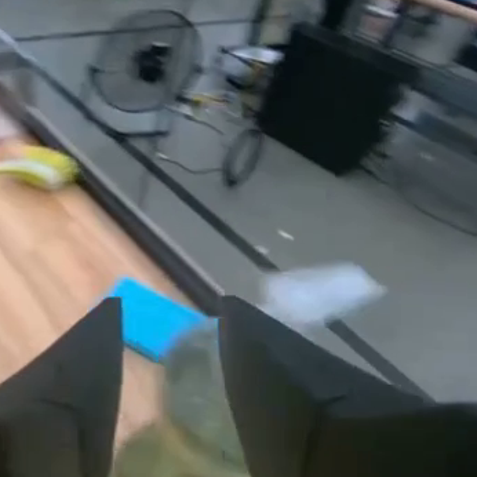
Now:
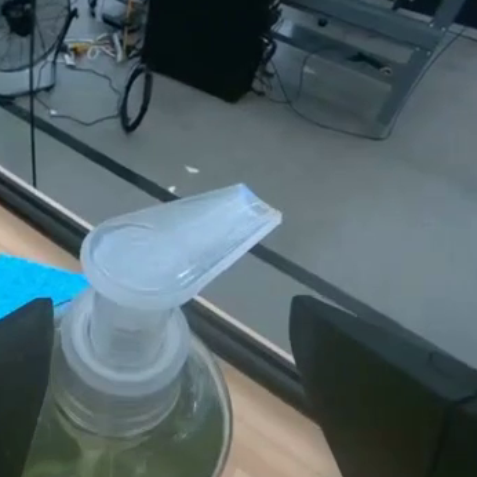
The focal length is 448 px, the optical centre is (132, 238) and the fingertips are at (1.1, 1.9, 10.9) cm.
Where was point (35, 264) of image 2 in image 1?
[150, 290]
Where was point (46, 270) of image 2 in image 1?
[159, 298]
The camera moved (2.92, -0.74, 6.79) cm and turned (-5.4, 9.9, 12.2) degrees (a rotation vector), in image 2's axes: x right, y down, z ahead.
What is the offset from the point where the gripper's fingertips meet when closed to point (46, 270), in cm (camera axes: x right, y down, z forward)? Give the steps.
Same point in image 1: (159, 298)
Lens distortion: small
With the camera's turn undone = (159, 298) rotated by (5.4, -9.9, -12.2) degrees = (90, 257)
Disparity in x = 90 − 46 = 44 px
Pixels from centre = 90 − 132 = -42 px
Depth = (focal length × move right − pixels from centre × move ahead) / disparity = (448 × 2.92 − (-42) × 6.79) / 44 = (1308.16 − (-285.18)) / 44 = 1593.34 / 44 = 36.2 cm
Right of the camera = (x − centre x) × depth / focal length = (46 − 132) × 36.2 / 448 = -6.9 cm
Down from the camera = (y − centre y) × depth / focal length = (270 − 238) × 36.2 / 448 = 2.6 cm
From the fingertips = (right, down, depth) − fingertips = (-6.9, 2.6, 36.2) − (1.1, 1.9, 10.9) = (-8.0, 0.7, 25.3) cm
Between the fingers? no
